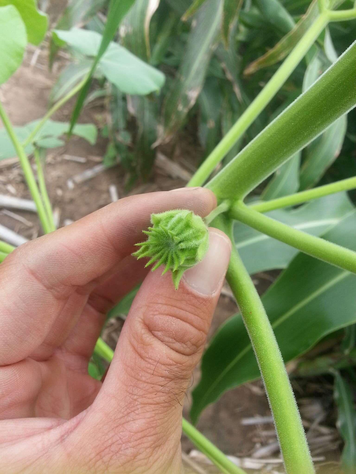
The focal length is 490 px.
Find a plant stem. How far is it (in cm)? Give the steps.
Pixel: (259, 101)
Opposite edges: (192, 185), (326, 15)
Size in pixels = sqrt((326 - 192)**2 + (185 - 15)**2) = 216 px
Actual size ~ 6.3 cm
Depth = focal length * actual size / size in pixels = 490 * 6.3 / 216 = 14.3 cm
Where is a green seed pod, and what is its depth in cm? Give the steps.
Pixel: (175, 242)
Opposite edges: (145, 266), (201, 219)
Size in pixels = sqrt((201 - 145)**2 + (266 - 219)**2) = 73 px
Actual size ~ 1.7 cm
Depth = focal length * actual size / size in pixels = 490 * 1.7 / 73 = 11.4 cm
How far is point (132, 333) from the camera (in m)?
0.13
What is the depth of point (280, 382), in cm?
11.2
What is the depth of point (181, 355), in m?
0.13
